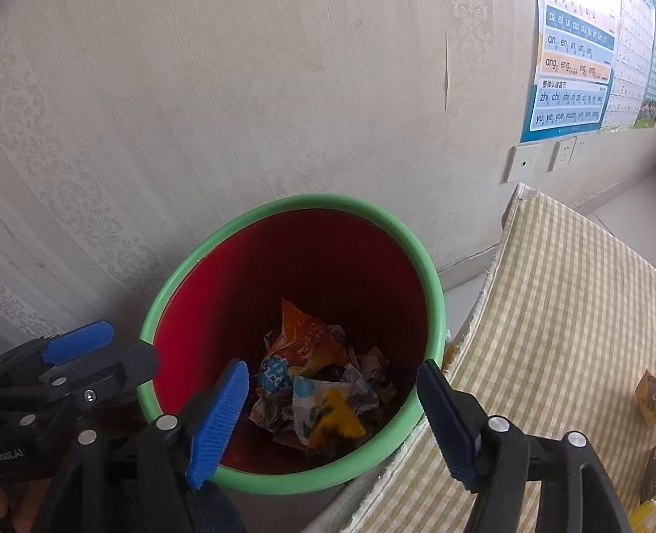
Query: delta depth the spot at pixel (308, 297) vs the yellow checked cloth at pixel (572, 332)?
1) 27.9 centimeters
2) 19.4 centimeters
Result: 2
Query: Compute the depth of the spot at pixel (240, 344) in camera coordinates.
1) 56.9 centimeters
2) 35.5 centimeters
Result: 2
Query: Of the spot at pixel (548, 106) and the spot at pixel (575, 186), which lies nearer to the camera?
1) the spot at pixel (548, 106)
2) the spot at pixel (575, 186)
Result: 1
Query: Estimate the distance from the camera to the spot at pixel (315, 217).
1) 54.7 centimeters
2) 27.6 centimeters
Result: 2
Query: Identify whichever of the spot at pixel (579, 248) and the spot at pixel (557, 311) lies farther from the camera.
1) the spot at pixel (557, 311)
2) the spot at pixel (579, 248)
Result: 2
